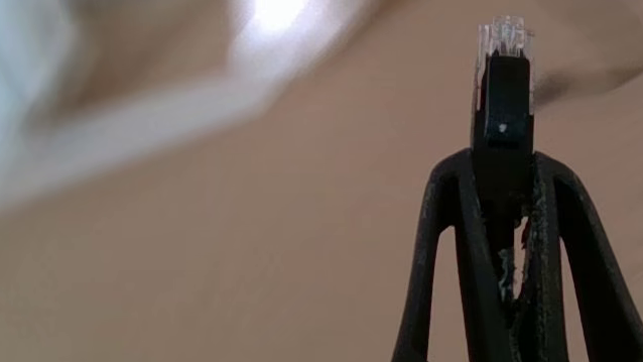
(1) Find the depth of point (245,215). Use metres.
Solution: Roughly 0.399 m.
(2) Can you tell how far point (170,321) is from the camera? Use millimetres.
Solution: Roughly 368 mm.
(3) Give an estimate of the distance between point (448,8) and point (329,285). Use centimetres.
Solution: Roughly 23.8 cm.
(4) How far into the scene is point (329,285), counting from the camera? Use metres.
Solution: Roughly 0.368 m.
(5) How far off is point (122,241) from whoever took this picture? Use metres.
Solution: Roughly 0.399 m.
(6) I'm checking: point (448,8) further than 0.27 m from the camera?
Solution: Yep.
